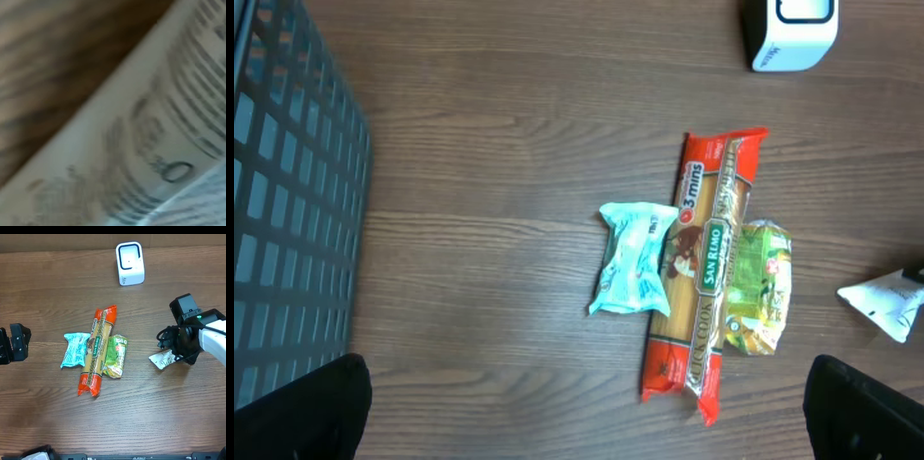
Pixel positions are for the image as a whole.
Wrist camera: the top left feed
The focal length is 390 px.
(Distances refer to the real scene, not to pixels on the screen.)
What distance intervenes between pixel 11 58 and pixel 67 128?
3.0cm

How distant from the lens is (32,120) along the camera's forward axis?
136mm

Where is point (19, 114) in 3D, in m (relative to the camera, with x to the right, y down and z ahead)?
(-0.034, 0.001, 0.136)

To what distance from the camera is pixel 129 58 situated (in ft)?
0.397

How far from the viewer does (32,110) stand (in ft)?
0.441

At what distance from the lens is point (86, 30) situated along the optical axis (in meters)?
0.122

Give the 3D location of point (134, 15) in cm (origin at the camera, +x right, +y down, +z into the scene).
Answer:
(0.6, -2.9, 11.9)

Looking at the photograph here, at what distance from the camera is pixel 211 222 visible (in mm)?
143

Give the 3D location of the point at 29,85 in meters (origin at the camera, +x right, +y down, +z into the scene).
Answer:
(-0.029, -0.010, 0.131)

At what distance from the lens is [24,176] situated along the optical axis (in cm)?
13.4

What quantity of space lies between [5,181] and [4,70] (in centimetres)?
4.5

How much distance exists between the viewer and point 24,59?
12.8 cm

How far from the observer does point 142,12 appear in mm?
118

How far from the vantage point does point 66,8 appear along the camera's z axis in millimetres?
120
